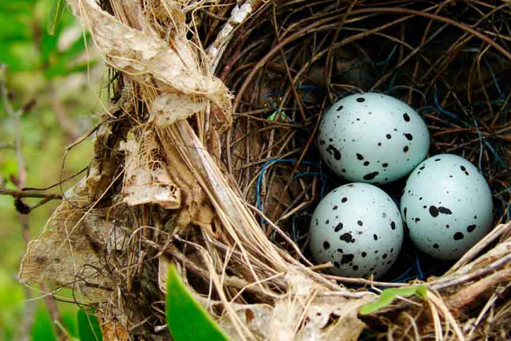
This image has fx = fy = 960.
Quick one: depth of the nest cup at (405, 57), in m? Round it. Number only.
0.24

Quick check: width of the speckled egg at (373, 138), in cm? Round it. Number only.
2

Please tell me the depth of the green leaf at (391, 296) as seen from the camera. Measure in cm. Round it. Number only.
16

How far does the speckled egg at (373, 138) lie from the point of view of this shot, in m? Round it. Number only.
0.22

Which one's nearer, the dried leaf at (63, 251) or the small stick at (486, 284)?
small stick

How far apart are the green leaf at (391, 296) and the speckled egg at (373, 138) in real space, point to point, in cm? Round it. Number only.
7

